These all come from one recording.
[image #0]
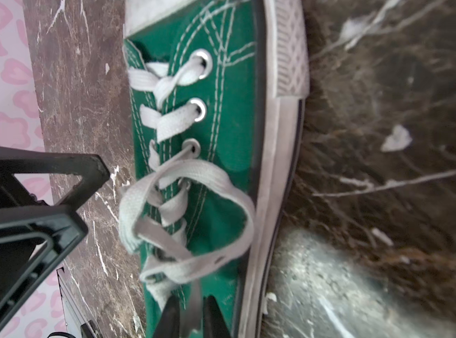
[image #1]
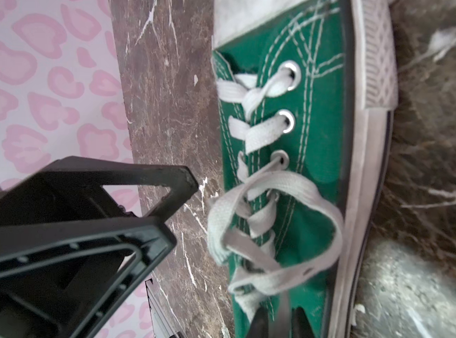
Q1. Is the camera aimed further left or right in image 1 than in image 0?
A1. Left.

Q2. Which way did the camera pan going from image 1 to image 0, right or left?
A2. Right.

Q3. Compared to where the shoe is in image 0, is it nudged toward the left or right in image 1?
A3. Right.

